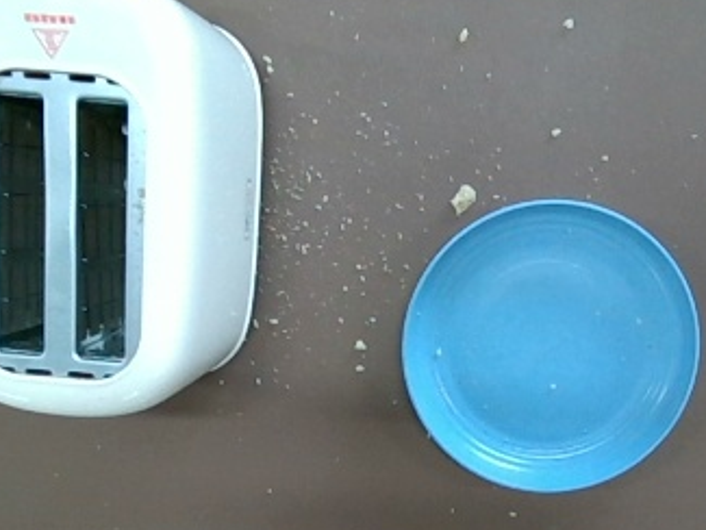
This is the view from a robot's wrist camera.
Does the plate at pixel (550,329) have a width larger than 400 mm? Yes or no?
no

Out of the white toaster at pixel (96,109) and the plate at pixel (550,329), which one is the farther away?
the plate

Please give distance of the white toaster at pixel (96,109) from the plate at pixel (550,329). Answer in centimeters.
31 cm

